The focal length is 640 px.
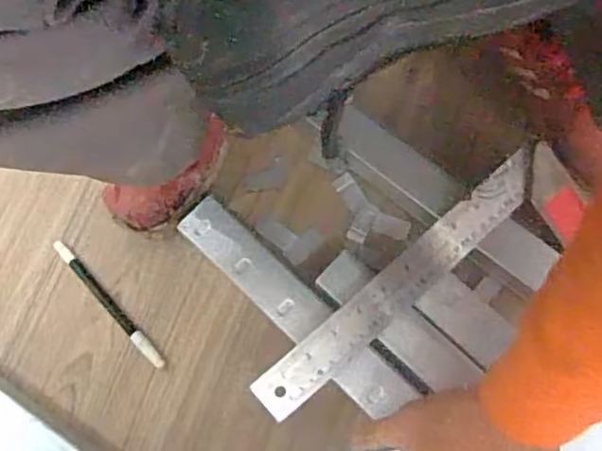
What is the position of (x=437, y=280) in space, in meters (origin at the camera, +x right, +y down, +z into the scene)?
(0.106, 0.043, 0.495)

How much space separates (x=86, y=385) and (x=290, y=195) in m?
0.236

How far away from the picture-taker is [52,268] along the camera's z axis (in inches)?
22.14

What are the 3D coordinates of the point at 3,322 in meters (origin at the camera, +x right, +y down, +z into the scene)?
(-0.257, 0.084, 0.549)

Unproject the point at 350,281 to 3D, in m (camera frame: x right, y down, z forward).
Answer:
(0.039, 0.044, 0.496)

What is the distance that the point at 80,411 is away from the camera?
52.8 cm

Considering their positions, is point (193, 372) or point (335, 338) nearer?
point (335, 338)

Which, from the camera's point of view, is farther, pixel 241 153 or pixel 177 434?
pixel 241 153

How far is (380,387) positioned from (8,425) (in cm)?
28.6

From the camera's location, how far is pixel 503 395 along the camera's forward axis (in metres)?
0.360

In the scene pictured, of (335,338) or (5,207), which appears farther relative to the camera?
(5,207)

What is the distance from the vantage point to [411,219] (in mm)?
556

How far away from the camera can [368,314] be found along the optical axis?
0.488 m

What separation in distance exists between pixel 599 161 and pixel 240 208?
0.298m

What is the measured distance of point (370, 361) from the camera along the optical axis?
1.594 ft

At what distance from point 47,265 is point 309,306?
241 millimetres

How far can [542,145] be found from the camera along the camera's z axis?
0.520m

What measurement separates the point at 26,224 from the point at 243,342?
225mm

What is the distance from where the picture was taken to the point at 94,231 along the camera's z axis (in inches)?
22.29

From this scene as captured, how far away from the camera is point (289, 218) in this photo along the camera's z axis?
56.1 cm

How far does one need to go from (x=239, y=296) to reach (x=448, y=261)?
17.9 centimetres
